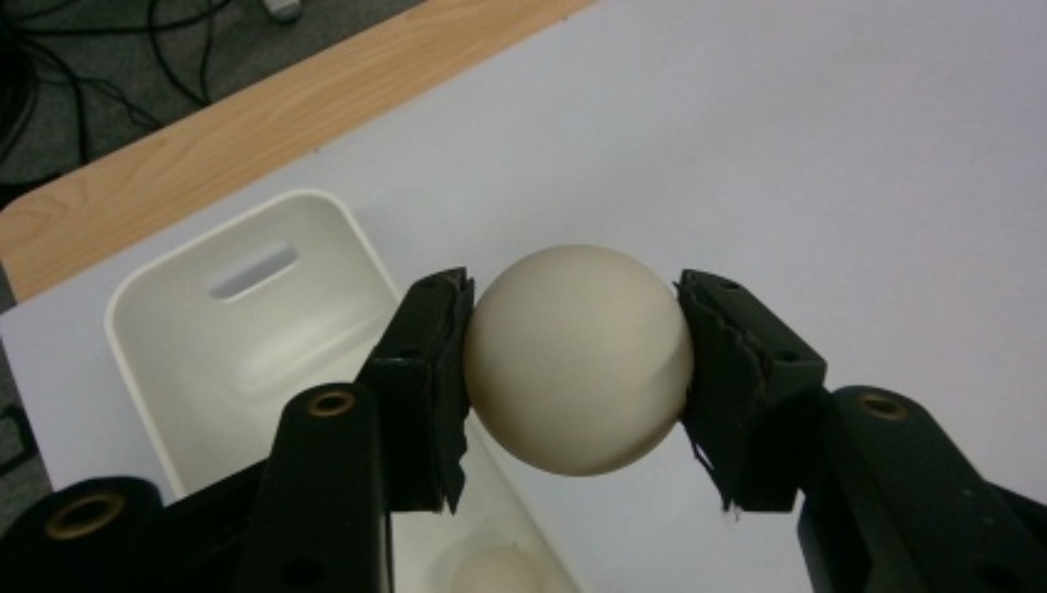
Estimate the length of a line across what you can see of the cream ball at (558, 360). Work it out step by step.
Physical size ~ 3.9 cm
Edges: (465, 360), (692, 360)
Size in pixels = 692 - 465 = 227 px
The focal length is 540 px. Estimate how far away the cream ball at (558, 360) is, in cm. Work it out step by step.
Depth = focal length * physical size / size in pixels = 540 * 3.9 / 227 = 9.3 cm
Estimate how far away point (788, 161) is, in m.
0.339
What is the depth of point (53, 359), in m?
0.291
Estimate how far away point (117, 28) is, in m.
1.277
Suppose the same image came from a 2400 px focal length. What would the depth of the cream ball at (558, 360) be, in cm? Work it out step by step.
Depth = focal length * physical size / size in pixels = 2400 * 3.9 / 227 = 41.2 cm
